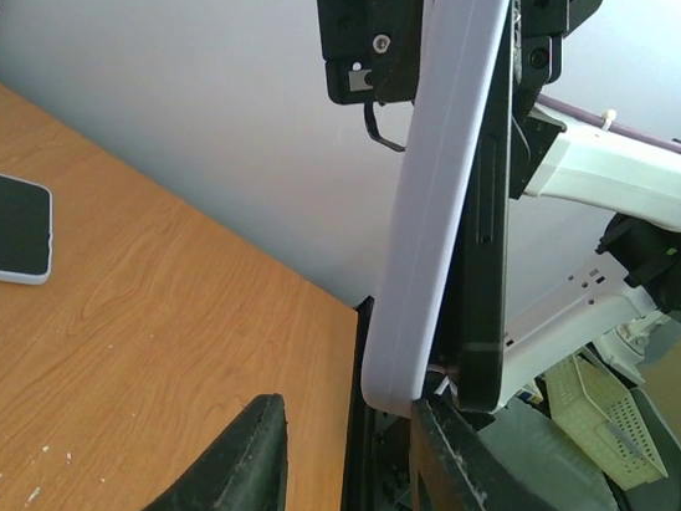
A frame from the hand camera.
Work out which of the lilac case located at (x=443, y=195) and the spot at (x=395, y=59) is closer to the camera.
It looks like the lilac case located at (x=443, y=195) is nearer.
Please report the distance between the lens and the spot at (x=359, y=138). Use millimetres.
Estimated at 725 millimetres.
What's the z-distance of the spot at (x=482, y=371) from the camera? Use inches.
Approximately 3.6 inches.
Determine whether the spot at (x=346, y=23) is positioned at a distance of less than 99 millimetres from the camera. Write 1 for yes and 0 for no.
0
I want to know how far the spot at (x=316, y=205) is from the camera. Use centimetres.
Maybe 78.0 centimetres.
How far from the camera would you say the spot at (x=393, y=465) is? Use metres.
That's 0.564 metres.
